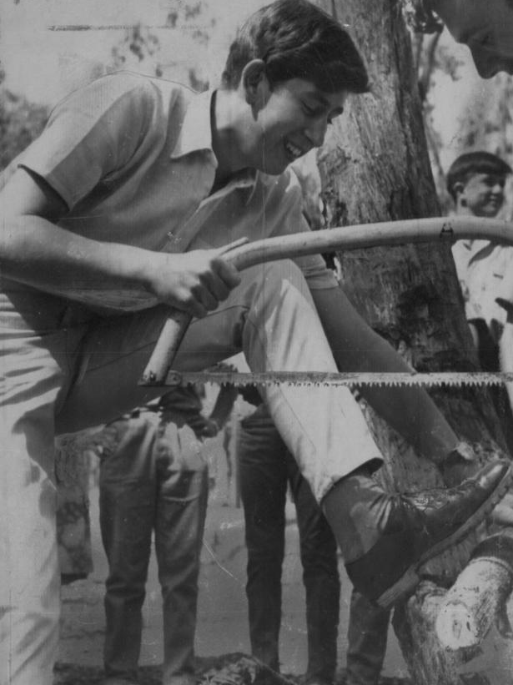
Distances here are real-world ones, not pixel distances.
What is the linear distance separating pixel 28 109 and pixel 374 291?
57.0 inches

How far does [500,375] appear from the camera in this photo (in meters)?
4.34

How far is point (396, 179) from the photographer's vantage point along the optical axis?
174 inches

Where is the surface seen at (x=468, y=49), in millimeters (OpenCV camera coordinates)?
(794, -1098, 4380)

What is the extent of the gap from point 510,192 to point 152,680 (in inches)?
88.2

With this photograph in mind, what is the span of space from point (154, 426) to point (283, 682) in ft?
3.39

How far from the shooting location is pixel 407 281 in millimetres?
4404

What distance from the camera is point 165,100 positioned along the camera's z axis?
13.7 feet

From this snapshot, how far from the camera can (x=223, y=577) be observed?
421cm

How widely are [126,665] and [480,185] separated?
7.19 feet

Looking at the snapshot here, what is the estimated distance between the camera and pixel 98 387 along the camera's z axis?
4.18 m

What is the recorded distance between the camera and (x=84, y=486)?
13.8 ft

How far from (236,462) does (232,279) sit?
694 mm

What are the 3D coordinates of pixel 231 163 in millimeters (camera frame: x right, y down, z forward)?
(-91, -652, 4263)

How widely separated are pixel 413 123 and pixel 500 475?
4.42 feet

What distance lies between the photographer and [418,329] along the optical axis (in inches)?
173

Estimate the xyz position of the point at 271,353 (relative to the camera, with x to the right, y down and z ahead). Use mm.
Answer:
(54, 39, 4164)

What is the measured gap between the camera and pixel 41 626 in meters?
4.09
